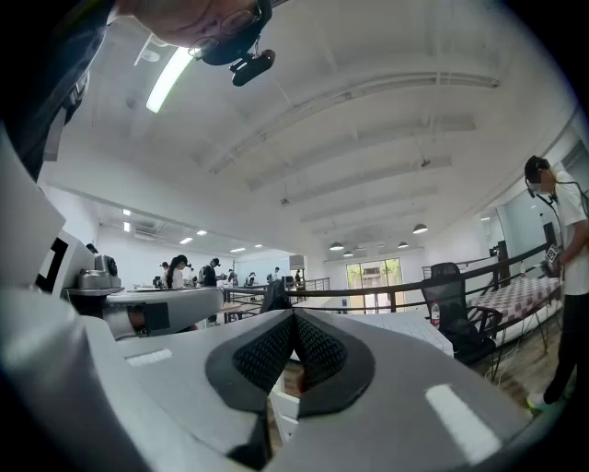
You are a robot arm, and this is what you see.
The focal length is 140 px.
Distance of the table at 405,325 from the lens?
(A) 0.53 m
(B) 0.78 m
Answer: B
What's the distance from my viewpoint to the spot at pixel 271,152?
(A) 1.21 m
(B) 2.46 m
Answer: B
Looking at this photo, would you say the spot at pixel 336,169 is nearer to the camera than the spot at pixel 371,235?
(A) Yes
(B) No
Answer: A
Which one is farther, camera-wise: the spot at pixel 368,246 or the spot at pixel 310,163?
(A) the spot at pixel 310,163
(B) the spot at pixel 368,246
Answer: B
The spot at pixel 388,182 and the spot at pixel 200,190: which one is nearer to the camera?
(A) the spot at pixel 388,182
(B) the spot at pixel 200,190
Answer: B
